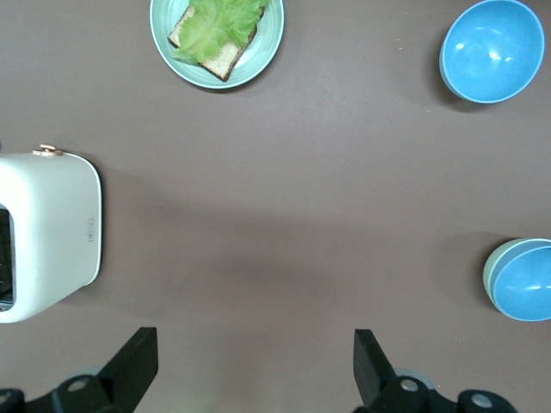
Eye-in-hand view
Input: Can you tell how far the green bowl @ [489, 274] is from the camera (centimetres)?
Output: 52.3 centimetres.
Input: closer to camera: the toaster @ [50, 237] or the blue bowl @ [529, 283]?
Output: The toaster, it seems.
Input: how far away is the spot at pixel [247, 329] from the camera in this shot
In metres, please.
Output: 0.609 metres or so.
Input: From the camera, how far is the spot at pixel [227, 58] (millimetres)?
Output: It's about 505 millimetres away.
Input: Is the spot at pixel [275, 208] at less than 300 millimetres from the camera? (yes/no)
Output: no
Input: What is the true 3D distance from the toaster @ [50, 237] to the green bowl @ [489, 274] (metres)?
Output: About 0.658 metres, straight-line.
